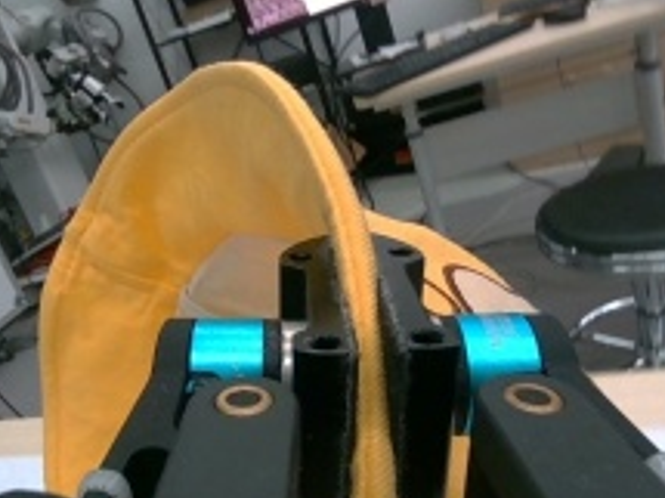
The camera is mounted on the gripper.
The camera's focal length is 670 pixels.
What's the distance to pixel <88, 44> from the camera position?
About 3.097 metres
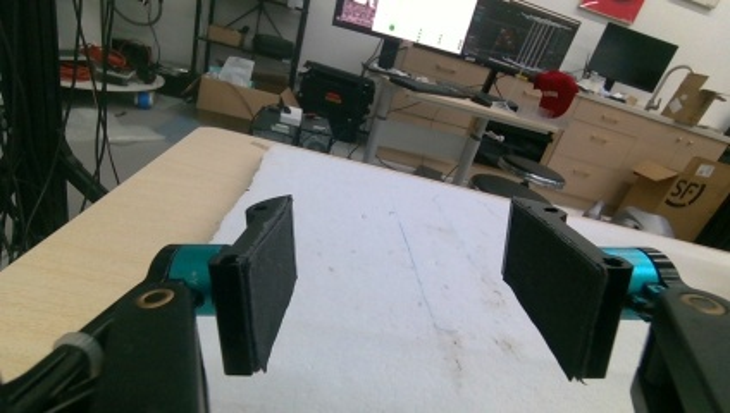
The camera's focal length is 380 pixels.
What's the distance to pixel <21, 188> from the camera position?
About 0.877 metres
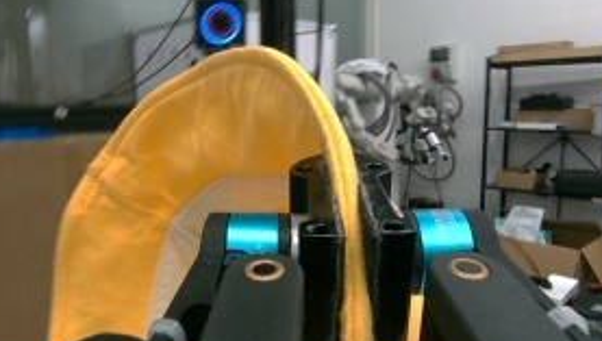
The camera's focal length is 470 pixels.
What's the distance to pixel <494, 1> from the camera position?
About 3.176 metres
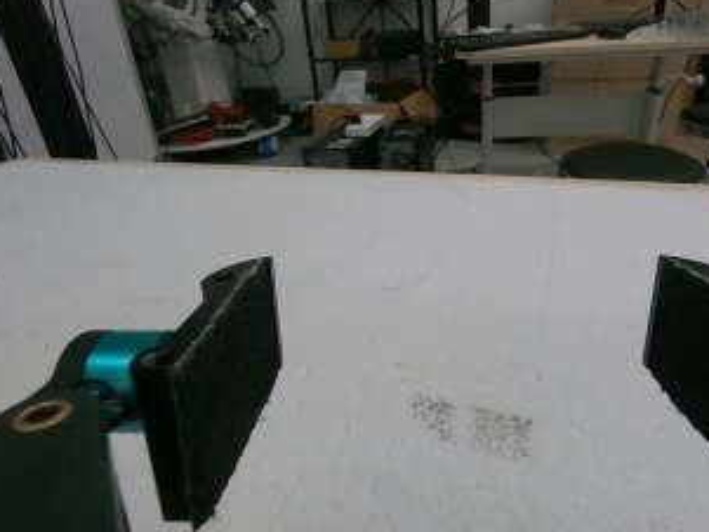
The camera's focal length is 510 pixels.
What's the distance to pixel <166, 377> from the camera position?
About 0.067 metres
